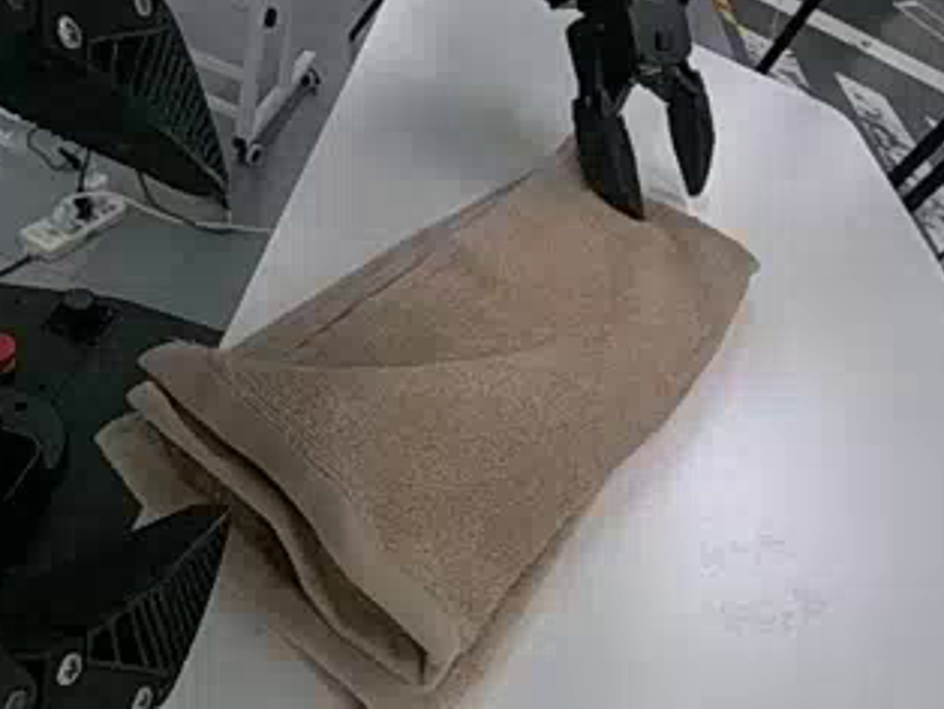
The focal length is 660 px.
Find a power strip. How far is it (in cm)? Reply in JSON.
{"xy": [88, 211], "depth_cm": 126.2}
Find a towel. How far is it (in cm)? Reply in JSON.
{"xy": [407, 431], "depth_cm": 25.6}
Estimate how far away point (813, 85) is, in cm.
385.8
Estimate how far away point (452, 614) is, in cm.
22.8
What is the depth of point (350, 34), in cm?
216.0
